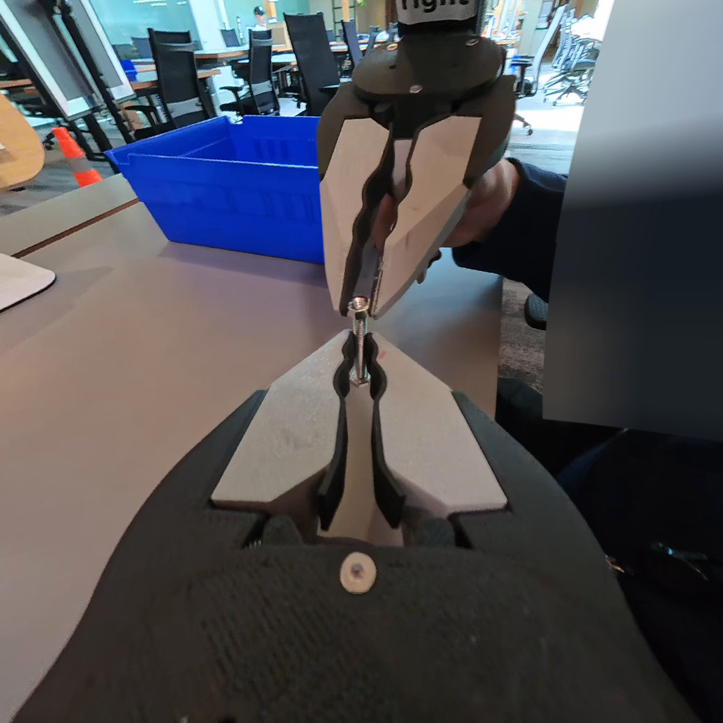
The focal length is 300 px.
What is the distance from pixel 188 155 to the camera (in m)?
0.410

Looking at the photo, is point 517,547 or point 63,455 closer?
point 517,547

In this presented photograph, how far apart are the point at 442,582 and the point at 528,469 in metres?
0.036

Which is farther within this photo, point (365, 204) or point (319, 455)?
point (365, 204)

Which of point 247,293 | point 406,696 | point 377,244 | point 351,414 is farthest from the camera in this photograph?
point 247,293

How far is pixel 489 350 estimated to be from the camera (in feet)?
0.813

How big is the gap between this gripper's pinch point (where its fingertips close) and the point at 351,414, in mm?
79

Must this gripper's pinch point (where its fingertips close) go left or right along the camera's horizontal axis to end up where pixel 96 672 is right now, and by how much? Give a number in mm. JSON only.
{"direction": "left", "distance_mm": 34}

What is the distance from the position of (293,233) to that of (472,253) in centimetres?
18.6

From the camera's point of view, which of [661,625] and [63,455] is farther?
[63,455]

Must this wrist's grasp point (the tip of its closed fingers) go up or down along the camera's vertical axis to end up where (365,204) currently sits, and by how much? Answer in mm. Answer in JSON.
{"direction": "up", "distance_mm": 51}

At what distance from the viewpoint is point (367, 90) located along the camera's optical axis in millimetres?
148

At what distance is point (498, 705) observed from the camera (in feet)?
0.124

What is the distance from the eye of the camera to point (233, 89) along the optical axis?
300.9cm

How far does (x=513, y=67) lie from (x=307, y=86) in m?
3.390

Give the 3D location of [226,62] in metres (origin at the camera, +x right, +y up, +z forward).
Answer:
(-1.378, 3.051, 3.097)

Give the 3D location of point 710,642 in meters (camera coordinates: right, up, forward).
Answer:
(0.171, -0.137, 0.148)

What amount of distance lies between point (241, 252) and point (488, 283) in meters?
0.294

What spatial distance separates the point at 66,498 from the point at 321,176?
230mm

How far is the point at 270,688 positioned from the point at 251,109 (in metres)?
4.275

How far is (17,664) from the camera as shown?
131 millimetres

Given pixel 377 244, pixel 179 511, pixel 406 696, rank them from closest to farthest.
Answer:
pixel 406 696 → pixel 179 511 → pixel 377 244

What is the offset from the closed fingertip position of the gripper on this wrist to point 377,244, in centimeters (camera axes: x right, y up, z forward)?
(1.0, 5.7, 3.4)

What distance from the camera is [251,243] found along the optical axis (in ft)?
1.179

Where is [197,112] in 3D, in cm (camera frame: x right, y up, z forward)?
(-137.6, 209.6, 255.2)

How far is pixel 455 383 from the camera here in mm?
226

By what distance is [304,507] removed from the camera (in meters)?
0.068
